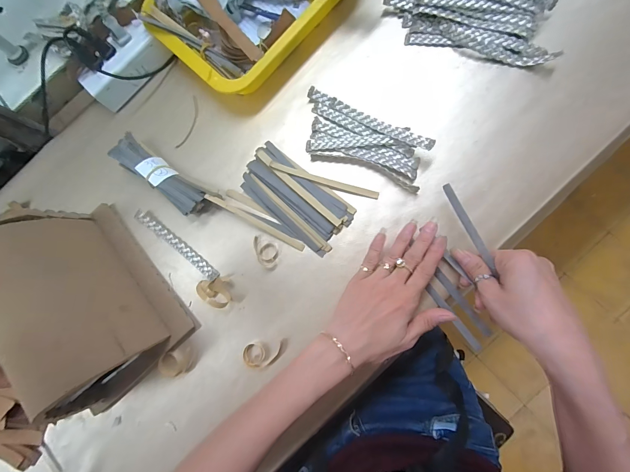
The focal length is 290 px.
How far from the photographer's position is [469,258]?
30.5 cm

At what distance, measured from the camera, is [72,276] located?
0.329 metres

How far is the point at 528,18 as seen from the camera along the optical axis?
13.17 inches

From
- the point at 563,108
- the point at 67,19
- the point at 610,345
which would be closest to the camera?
the point at 563,108

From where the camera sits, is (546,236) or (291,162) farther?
(546,236)

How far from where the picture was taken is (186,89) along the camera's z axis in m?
0.403

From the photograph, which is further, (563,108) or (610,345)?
(610,345)

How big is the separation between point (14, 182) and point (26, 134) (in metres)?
0.080

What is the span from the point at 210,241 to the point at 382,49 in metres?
0.329

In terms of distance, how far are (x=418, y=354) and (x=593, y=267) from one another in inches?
36.14

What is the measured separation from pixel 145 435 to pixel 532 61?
632mm

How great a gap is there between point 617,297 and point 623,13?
3.127 ft

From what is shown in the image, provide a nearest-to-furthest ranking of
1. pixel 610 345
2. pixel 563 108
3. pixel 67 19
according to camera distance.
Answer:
pixel 563 108, pixel 67 19, pixel 610 345

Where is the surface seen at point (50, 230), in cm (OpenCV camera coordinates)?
(-30.2, -0.7, 33.6)

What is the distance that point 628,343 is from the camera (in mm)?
921

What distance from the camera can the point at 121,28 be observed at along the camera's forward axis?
37.6cm

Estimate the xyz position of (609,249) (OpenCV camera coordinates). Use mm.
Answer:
(942, 45, 942)

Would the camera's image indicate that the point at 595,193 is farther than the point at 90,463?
Yes

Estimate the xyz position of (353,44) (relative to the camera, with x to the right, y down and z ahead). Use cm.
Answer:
(5.0, -24.9, 38.3)

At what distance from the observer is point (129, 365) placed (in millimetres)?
355

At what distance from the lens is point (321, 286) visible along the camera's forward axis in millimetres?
348

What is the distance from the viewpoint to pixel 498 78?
349 millimetres

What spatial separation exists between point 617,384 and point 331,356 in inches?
47.31
